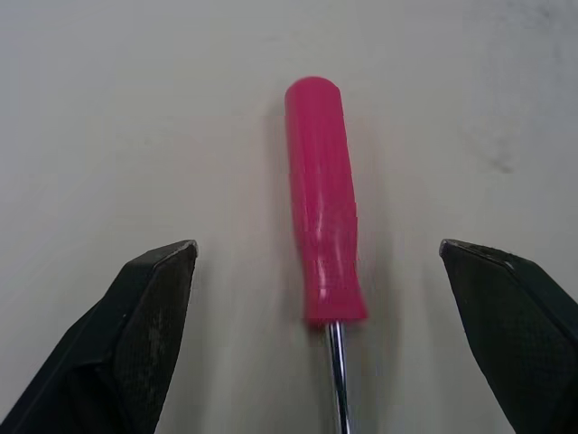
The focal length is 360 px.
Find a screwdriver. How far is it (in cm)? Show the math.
Pixel: (324, 226)
Opposite edges: (301, 258), (356, 252)
Apparent size = √((356 - 301)² + (258 - 252)²) = 55 px
Physical size ≈ 1.7 cm
Distance = focal length × physical size / apparent size = 360 × 1.7 / 55 = 11.1 cm
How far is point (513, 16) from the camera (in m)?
0.19
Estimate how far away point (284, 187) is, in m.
0.13
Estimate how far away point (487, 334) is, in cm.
7.9
